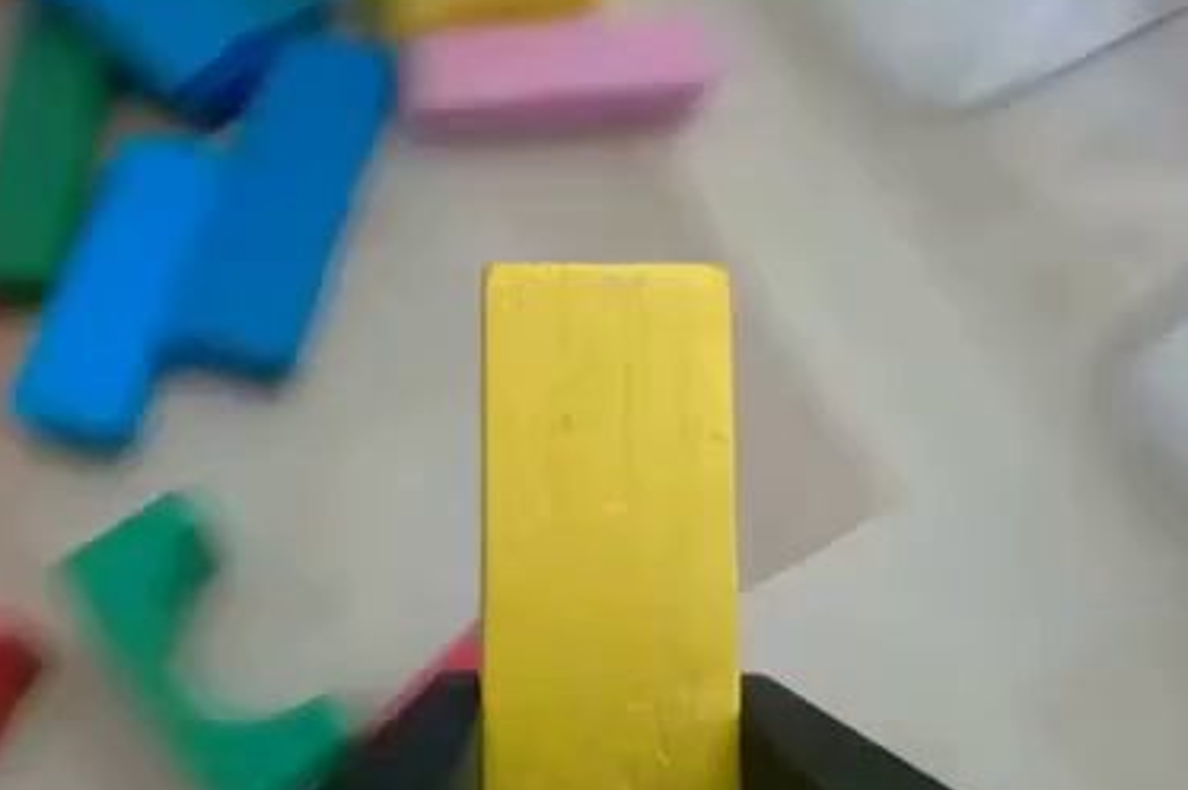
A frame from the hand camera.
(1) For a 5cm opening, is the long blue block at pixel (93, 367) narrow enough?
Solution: yes
